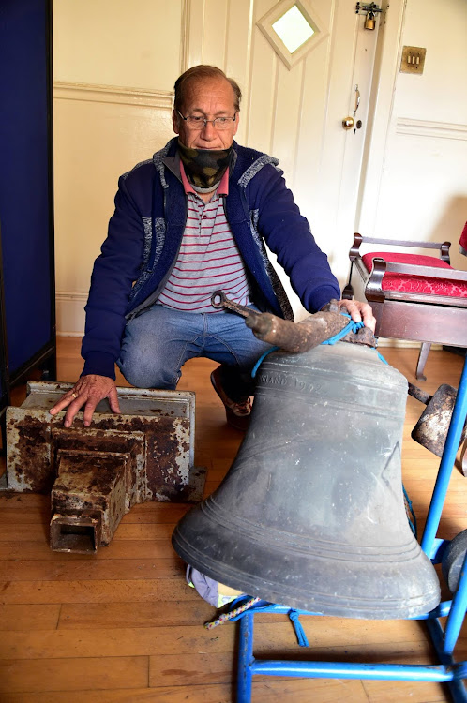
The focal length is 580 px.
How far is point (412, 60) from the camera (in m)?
2.971
